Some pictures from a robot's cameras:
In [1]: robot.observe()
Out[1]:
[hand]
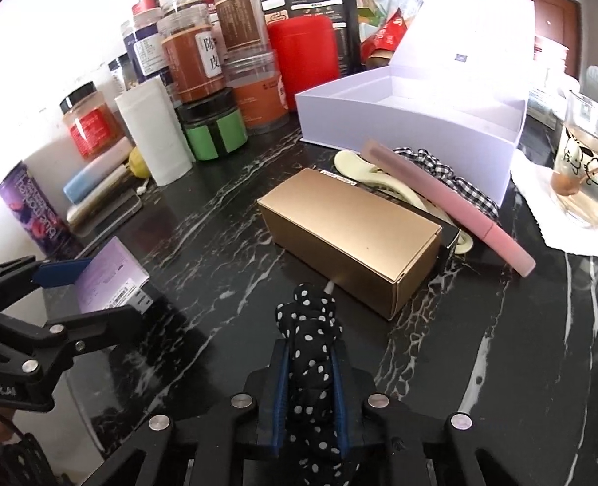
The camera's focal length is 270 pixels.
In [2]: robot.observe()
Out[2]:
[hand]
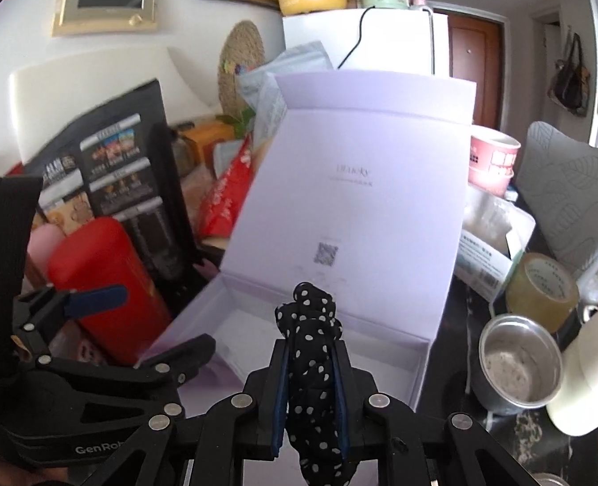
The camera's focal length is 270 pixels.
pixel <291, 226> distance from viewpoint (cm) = 26.6
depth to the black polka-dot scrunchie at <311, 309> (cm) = 12.4
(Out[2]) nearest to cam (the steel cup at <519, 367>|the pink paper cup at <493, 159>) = steel cup
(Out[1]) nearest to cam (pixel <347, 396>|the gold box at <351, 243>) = pixel <347, 396>
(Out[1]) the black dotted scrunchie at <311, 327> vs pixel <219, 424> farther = black dotted scrunchie at <311, 327>
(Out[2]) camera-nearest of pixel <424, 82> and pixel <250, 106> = pixel <424, 82>
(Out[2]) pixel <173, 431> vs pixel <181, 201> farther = pixel <181, 201>
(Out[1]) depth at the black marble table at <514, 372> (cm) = 9.5
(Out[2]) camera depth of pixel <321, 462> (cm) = 8.5
